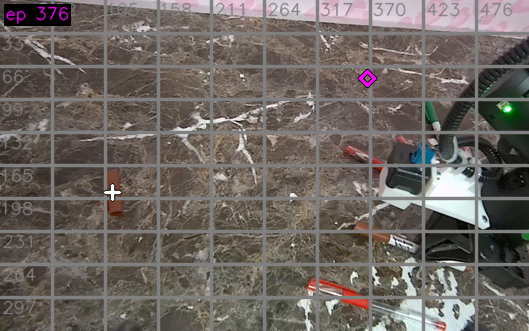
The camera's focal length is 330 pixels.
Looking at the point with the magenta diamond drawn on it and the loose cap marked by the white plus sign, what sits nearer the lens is the loose cap marked by the white plus sign.
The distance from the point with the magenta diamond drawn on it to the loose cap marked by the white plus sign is 374 mm.
